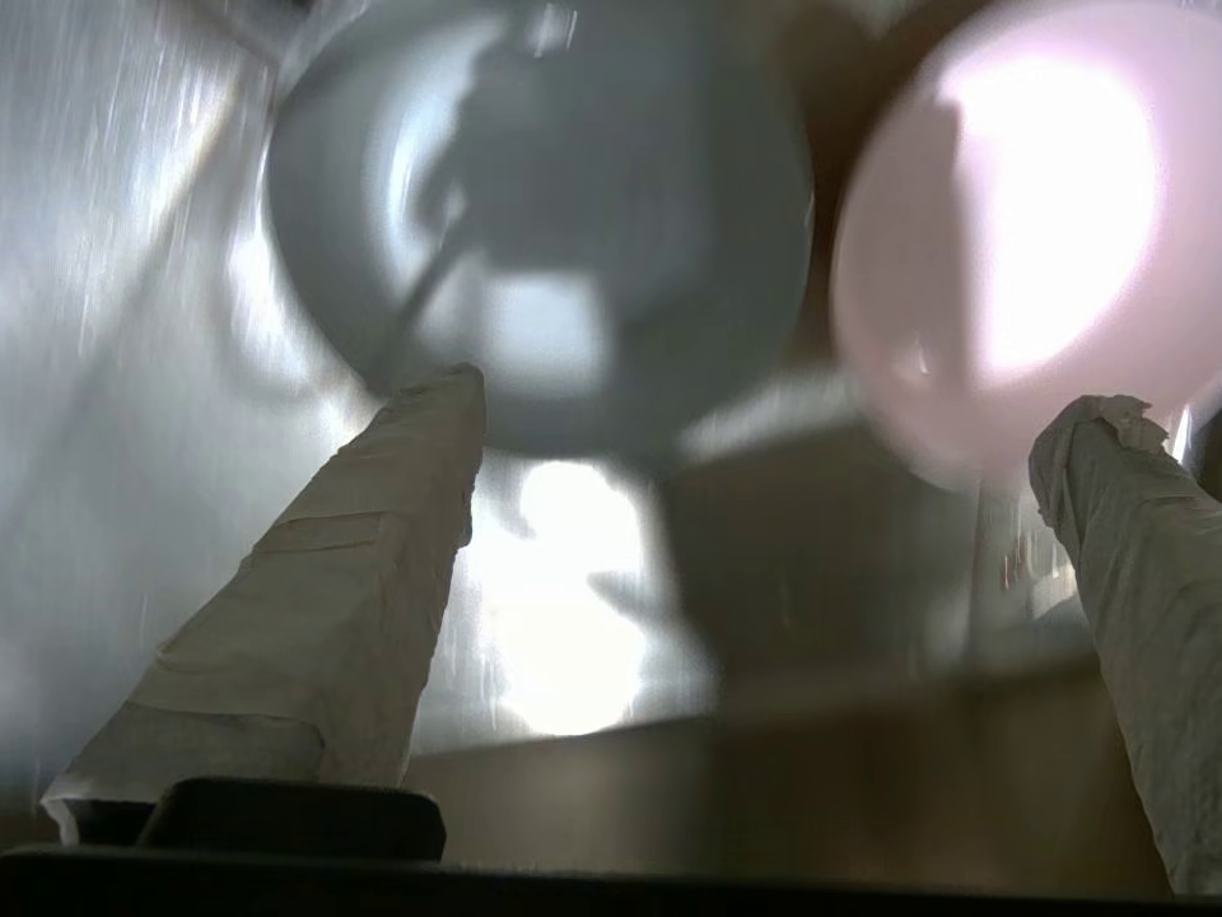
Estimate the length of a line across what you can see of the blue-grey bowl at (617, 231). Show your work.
True size ≈ 15.2 cm
Opposite edges: (273, 231), (810, 231)
Size in pixels = 810 - 273 = 537 px
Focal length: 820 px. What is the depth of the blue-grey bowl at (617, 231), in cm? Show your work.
Depth = focal length * true size / size in pixels = 820 * 15.2 / 537 = 23.2 cm
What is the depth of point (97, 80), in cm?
20.2
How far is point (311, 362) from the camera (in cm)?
24.3
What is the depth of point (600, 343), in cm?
25.2
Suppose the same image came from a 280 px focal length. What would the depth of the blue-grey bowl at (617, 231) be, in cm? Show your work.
Depth = focal length * true size / size in pixels = 280 * 15.2 / 537 = 7.9 cm
